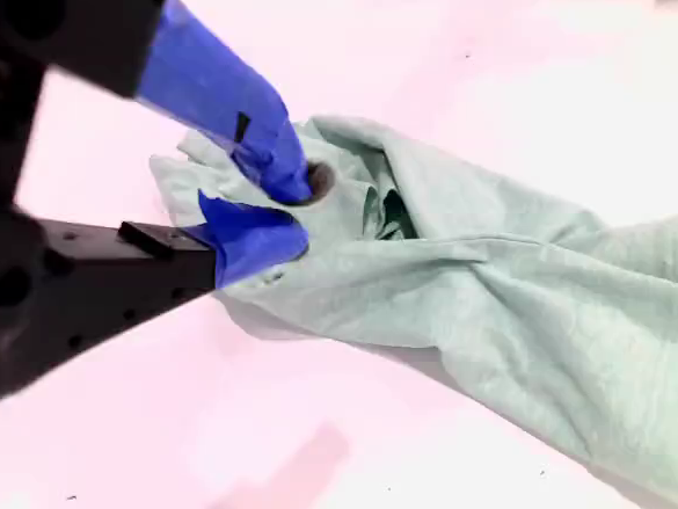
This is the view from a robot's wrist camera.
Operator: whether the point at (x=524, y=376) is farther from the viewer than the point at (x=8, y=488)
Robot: no
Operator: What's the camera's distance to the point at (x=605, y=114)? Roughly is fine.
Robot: roughly 237mm
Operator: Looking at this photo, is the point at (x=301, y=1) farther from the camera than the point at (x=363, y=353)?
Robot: yes
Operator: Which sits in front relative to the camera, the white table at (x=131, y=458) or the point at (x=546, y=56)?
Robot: the white table at (x=131, y=458)
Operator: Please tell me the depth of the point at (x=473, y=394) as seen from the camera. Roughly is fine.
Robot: roughly 182mm
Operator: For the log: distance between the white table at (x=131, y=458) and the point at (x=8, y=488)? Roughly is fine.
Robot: roughly 62mm
